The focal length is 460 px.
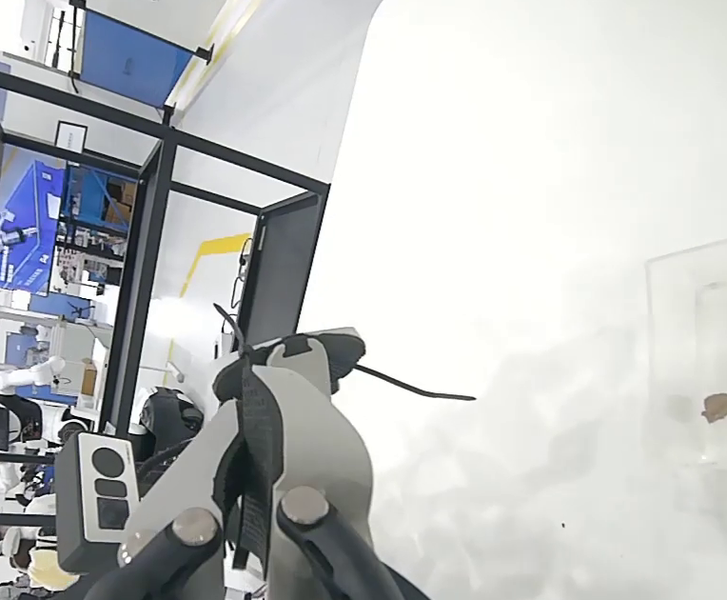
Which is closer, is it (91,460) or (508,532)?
(91,460)

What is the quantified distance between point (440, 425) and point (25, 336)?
4321mm

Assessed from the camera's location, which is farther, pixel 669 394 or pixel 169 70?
pixel 169 70

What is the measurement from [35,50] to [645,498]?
538.5cm

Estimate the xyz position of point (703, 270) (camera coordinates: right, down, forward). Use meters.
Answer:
(0.165, -0.014, 0.257)

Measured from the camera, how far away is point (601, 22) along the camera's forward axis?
1.098 feet

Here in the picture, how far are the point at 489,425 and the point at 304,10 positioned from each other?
8.677 ft

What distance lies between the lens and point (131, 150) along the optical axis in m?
3.228

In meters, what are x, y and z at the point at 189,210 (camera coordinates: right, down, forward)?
(-1.327, -0.694, 3.429)

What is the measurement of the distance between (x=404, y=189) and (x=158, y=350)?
3558mm

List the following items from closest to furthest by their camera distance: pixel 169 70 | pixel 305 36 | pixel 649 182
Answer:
pixel 649 182 < pixel 305 36 < pixel 169 70

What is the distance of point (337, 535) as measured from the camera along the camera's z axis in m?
0.075

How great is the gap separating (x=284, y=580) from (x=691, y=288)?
0.846ft

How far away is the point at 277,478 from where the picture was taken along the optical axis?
89 mm

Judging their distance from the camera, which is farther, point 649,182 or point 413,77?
point 413,77

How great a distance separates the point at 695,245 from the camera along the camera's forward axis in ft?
0.862

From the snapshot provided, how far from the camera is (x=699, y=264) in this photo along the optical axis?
0.848ft

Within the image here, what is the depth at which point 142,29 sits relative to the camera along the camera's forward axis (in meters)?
3.443

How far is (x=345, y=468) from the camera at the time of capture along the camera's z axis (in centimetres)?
9.0

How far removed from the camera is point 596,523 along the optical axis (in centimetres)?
26.4

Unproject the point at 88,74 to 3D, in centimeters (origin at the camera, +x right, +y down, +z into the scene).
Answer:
(-238.8, -200.6, 379.6)

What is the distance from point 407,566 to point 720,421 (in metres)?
0.236

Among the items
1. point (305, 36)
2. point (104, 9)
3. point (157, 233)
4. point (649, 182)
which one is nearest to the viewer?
point (649, 182)
